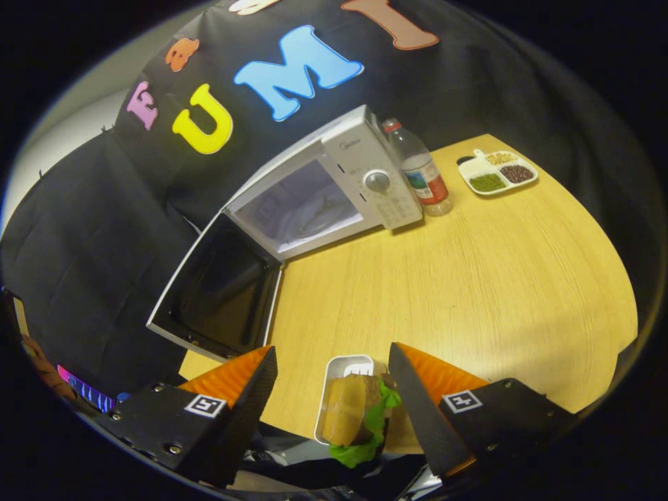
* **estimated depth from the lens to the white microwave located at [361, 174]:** 0.35 meters
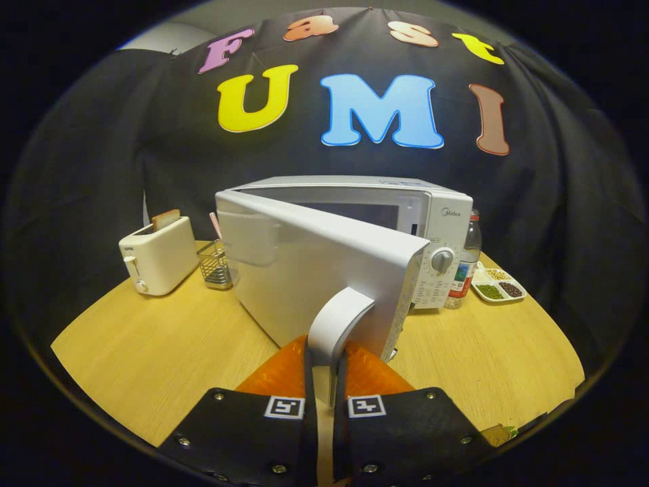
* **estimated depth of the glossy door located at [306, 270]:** 0.16 meters
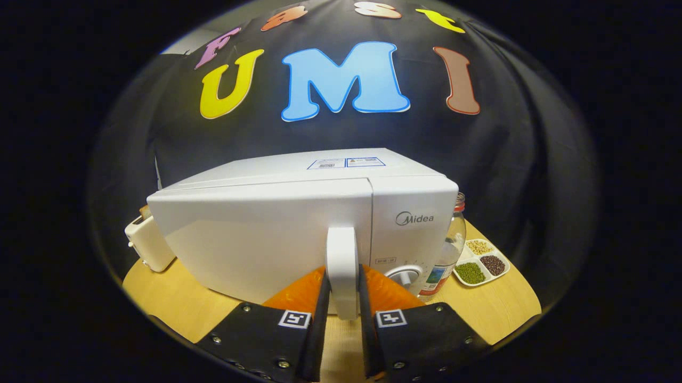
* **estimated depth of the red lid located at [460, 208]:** 0.16 meters
